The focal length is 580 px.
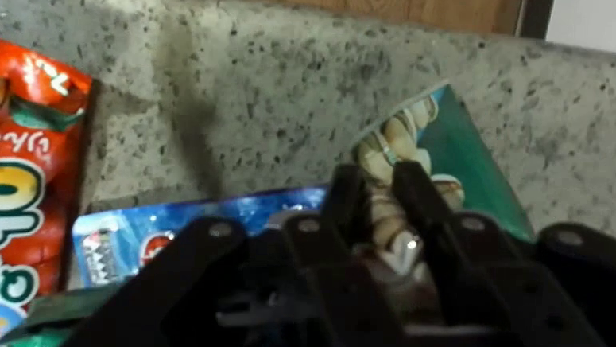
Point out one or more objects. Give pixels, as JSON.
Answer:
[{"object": "green sachet", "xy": [473, 165]}]

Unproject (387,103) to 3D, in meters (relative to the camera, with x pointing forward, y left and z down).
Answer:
(0.213, -0.029, -0.025)

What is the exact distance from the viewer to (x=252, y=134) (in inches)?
8.35

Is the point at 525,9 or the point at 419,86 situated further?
the point at 525,9

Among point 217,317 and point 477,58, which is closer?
point 217,317

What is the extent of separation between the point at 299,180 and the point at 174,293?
0.380ft

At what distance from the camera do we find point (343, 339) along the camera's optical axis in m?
0.087

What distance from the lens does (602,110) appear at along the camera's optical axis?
0.217 metres

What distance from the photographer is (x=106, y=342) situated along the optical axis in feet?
0.299

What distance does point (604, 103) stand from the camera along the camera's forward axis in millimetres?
217

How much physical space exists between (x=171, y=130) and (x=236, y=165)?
0.027 meters

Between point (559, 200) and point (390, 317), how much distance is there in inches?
5.97

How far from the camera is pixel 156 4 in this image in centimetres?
20.4

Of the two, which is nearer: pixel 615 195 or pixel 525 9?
pixel 615 195

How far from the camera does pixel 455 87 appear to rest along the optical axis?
0.214 meters

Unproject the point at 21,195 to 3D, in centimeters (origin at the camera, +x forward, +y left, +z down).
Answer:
(20.0, 10.1, 0.8)

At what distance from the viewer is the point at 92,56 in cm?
20.5

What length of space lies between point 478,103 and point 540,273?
0.119 m
